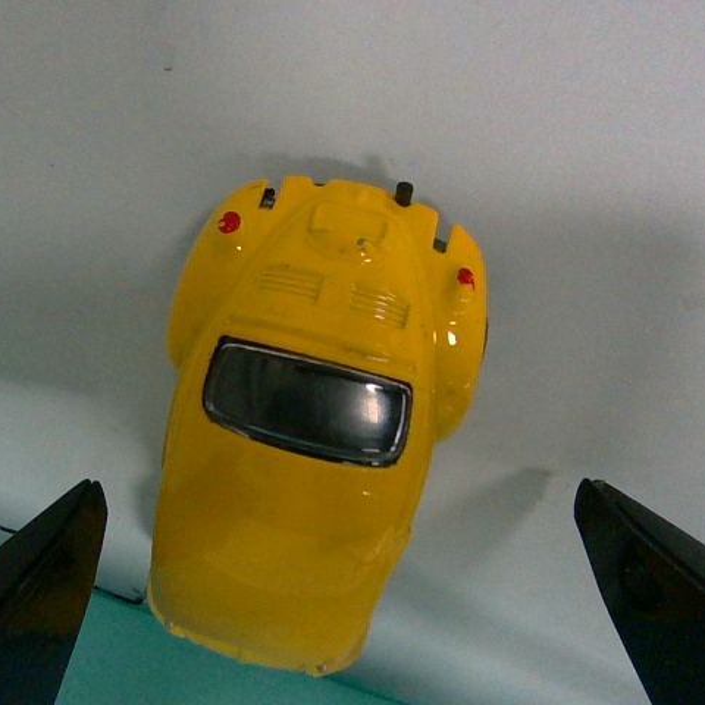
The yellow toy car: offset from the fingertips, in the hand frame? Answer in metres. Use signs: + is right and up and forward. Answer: -0.006, +0.023, -0.018
